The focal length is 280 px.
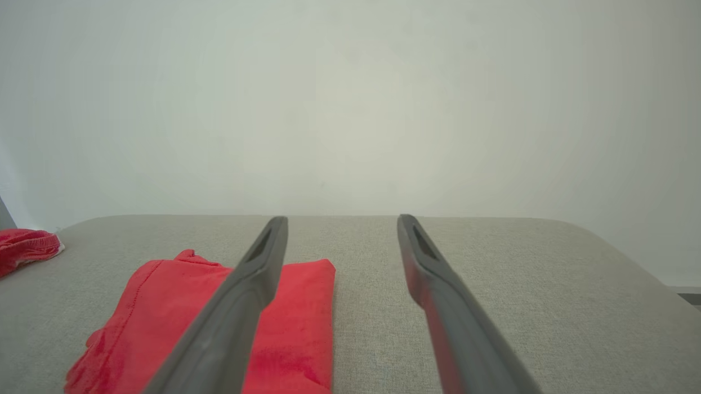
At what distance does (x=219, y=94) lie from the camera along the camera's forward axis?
2.153 ft

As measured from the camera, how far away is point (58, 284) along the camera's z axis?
337 mm

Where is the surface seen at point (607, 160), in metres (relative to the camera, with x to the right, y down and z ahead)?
(0.542, -0.078, 0.563)

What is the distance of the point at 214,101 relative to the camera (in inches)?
26.20

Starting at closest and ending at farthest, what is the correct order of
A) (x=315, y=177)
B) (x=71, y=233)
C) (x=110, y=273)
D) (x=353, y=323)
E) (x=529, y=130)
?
(x=353, y=323)
(x=110, y=273)
(x=71, y=233)
(x=529, y=130)
(x=315, y=177)

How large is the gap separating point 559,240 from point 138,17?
0.946 m

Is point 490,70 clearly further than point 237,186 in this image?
No

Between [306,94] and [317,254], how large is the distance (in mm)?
403

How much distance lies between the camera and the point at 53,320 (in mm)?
286

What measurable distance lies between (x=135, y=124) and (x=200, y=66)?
26.4cm

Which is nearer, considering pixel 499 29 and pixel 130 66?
pixel 499 29

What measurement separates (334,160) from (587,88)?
1.767 feet

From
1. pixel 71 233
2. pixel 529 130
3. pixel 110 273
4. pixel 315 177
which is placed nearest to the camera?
pixel 110 273

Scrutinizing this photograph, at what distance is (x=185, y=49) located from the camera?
62.2 cm

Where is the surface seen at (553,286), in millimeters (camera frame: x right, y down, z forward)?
(239, 105, 320)

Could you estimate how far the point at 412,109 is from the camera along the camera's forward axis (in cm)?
59.5

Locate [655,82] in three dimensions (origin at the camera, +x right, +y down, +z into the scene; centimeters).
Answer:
(57.2, -21.5, 48.1)

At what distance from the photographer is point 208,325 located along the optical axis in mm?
66

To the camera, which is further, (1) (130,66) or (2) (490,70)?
(1) (130,66)

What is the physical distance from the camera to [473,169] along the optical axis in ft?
2.051

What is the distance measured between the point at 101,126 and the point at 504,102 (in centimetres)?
101.3

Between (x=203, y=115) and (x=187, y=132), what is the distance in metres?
0.071

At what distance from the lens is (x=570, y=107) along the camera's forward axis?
1.757 ft
